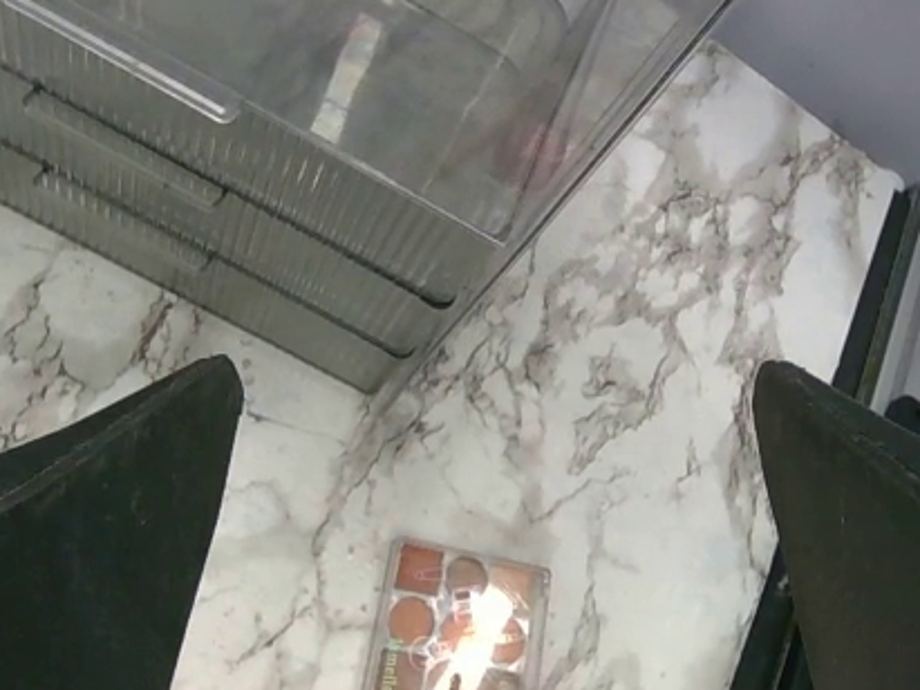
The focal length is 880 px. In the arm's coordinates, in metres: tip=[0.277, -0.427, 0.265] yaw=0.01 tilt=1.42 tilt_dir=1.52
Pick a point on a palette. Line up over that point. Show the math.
Palette: at (464, 612)
Where the gripper would land: (276, 614)
Error right in the picture ≈ 0.075 m
Error up in the picture ≈ 0.004 m
Picture right, in the arm's axes = (cos(yaw), sin(yaw)) = (cos(0.01), sin(0.01)) = (1.000, 0.010)
Picture up, in the arm's axes = (-sin(yaw), cos(yaw)) = (-0.010, 1.000)
Move = error right · picture right + error up · picture up = 0.075 · (1.000, 0.010) + 0.004 · (-0.010, 1.000) = (0.075, 0.005) m
New position = tip + move = (0.277, -0.427) + (0.075, 0.005) = (0.352, -0.422) m
Length of the move = √(0.075² + 0.005²) = 0.075 m
Lined up to begin with (within 0.02 m)? 0.075 ≥ 0.02, so no
